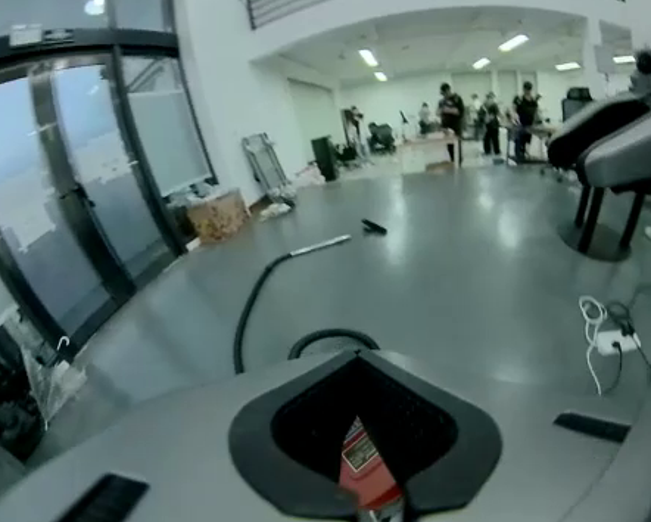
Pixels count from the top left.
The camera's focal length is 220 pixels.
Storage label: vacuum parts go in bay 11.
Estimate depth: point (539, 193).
The photo places point (539, 193) at a depth of 5.4 feet.
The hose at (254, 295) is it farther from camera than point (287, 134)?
nope
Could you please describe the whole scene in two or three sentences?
This is a large indoor room with a shiny grey floor, glass doors on the left and several people standing near desks in the background. A black hose with a light-coloured tube at its end lies on the floor, near a small black piece. At the bottom, something red with a label shows through a dark frame, and there are cables and a white power strip on the right.
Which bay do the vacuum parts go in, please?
Bay 11
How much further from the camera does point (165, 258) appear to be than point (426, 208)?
The depth of point (165, 258) exceeds that of point (426, 208) by 1.1 feet.
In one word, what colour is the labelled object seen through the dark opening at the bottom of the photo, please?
Red
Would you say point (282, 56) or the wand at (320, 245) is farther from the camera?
Checking point (282, 56) against the wand at (320, 245), the farther from the camera turns out to be point (282, 56).
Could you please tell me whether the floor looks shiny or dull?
It looks shiny.
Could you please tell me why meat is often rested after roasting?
Resting lets the juices settle back through the meat, so it stays moist when it is cut.
